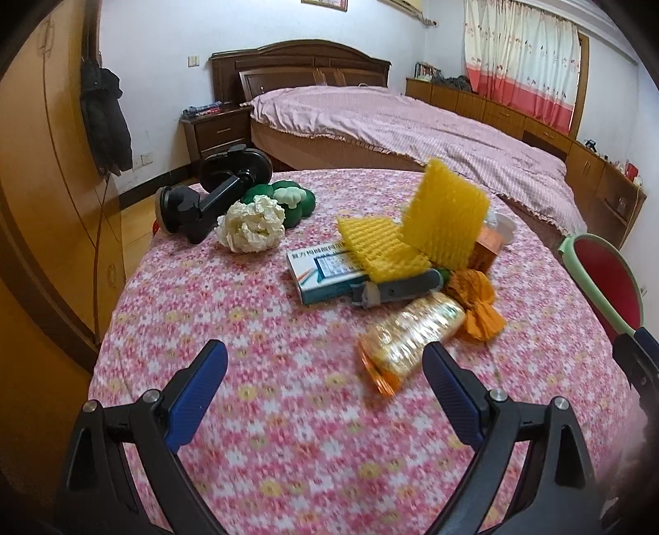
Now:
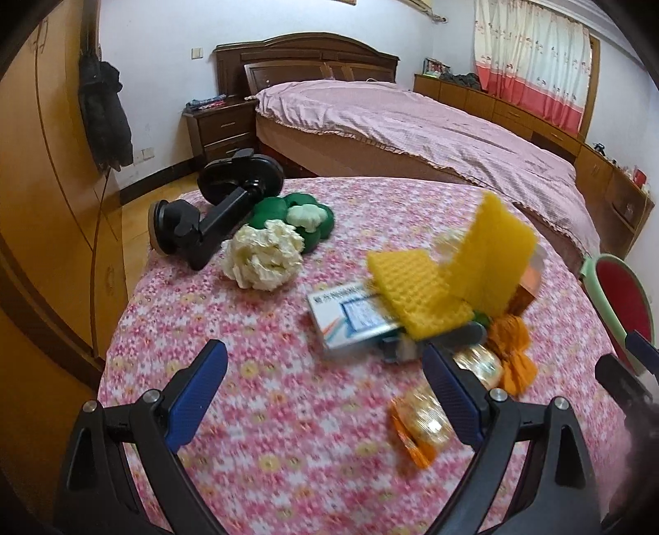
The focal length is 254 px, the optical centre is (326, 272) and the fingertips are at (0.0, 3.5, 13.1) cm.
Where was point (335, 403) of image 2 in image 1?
[308, 340]
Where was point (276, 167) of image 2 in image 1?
[266, 160]
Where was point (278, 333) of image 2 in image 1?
[262, 286]
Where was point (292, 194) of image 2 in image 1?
[279, 182]
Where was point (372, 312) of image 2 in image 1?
[340, 264]
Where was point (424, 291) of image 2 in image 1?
[385, 245]
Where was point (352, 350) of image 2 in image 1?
[324, 296]
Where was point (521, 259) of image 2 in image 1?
[475, 218]
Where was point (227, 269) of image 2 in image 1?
[221, 237]
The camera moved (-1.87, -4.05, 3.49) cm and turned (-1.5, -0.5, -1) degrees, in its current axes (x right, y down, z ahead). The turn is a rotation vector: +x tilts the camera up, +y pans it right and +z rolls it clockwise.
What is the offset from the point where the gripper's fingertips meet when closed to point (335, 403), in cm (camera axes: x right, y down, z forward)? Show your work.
Match in image 1: (308, 340)
Lens distortion: too large to triangulate
Depth ~ 15.1 cm
Right of the camera ~ 0.6 cm
Down from the camera ~ 8.6 cm
Offset = (right, down, depth) - fingertips = (0.6, 8.6, 15.1) - (0.0, 3.5, 13.1) = (0.6, 5.1, 2.0) cm
Would the fingertips close on that exact spot? no
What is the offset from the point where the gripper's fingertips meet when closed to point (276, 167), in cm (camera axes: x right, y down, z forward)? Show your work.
Match in image 1: (266, 160)
Lens distortion: too large to triangulate
Depth ~ 27.7 cm
Right of the camera ~ -5.8 cm
Down from the camera ~ -12.3 cm
Offset = (right, down, depth) - fingertips = (-5.8, -12.3, 27.7) - (0.0, 3.5, 13.1) = (-5.8, -15.8, 14.6) cm
Would the fingertips close on that exact spot? no
